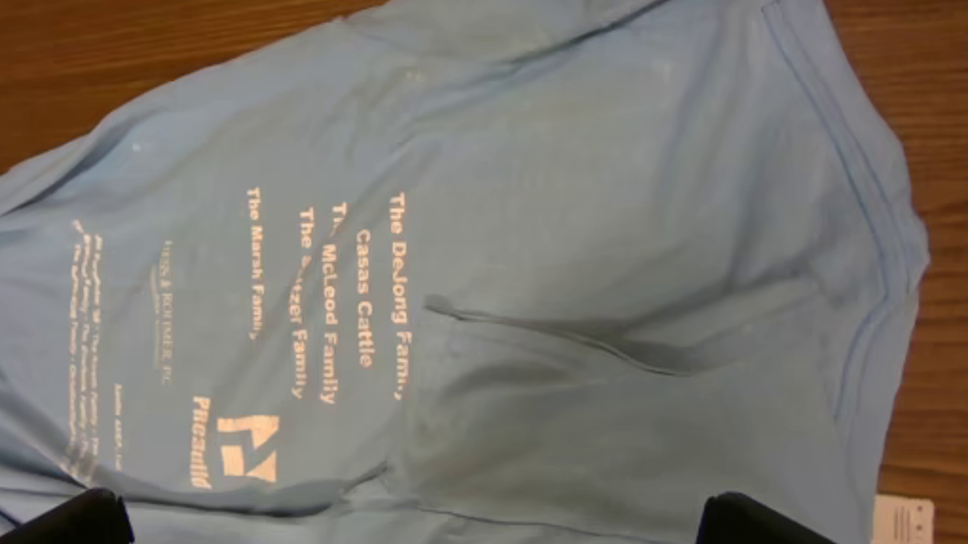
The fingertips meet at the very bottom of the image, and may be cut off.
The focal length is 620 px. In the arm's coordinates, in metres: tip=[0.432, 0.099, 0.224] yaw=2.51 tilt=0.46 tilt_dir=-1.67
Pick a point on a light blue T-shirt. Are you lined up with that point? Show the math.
Light blue T-shirt: at (445, 294)
Spot straight below the gripper: (524, 350)
Offset right in the image ~ -0.042 m
Offset up in the image ~ 0.029 m
Image right, in the arm's axes = (cos(yaw), sin(yaw)) = (cos(2.51), sin(2.51)) = (-0.807, 0.590)
Image up, in the arm's axes = (-sin(yaw), cos(yaw)) = (-0.590, -0.807)
Move = offset right * image right + offset up * image up = -0.042 * (-0.807, 0.590) + 0.029 * (-0.590, -0.807) = (0.017, -0.048) m
New position = tip + move = (0.432, 0.099) + (0.017, -0.048) = (0.449, 0.051) m
Length of the move = sqrt(0.017**2 + (-0.048)**2) = 0.051 m
Lined up (within 0.02 m)? 0.051 >= 0.02, so no
